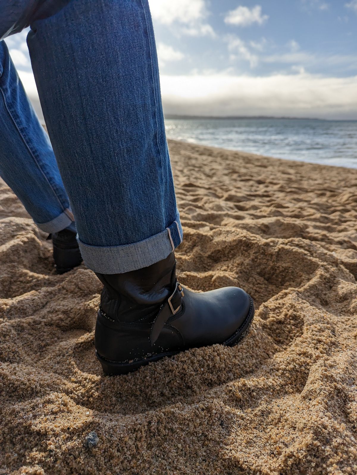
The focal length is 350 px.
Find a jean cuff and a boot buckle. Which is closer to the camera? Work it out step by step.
Jean cuff: pixel (133, 251), depth ≈ 50.9 cm
Boot buckle: pixel (173, 295), depth ≈ 61.5 cm
Comparison: 50.9 < 61.5
Closer: jean cuff
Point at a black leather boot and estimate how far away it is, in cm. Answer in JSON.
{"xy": [162, 318], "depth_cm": 61.1}
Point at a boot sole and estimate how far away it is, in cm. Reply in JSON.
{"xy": [138, 363], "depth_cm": 62.5}
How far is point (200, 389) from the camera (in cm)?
60.2
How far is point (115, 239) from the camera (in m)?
0.496
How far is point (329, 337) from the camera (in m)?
0.687
